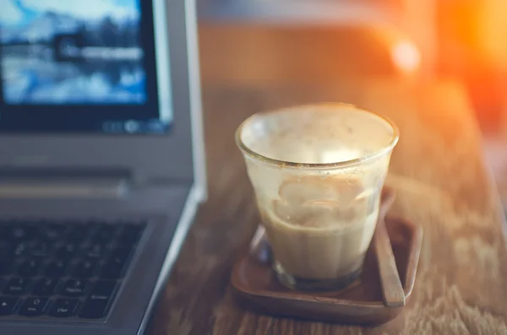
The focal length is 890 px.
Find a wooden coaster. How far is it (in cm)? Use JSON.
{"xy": [335, 302], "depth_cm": 46.4}
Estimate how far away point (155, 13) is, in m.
0.550
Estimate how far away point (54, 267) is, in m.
0.493
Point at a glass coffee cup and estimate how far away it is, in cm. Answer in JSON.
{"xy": [317, 188], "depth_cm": 46.2}
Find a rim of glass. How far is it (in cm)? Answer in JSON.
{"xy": [318, 164], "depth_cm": 44.8}
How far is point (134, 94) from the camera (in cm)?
57.2
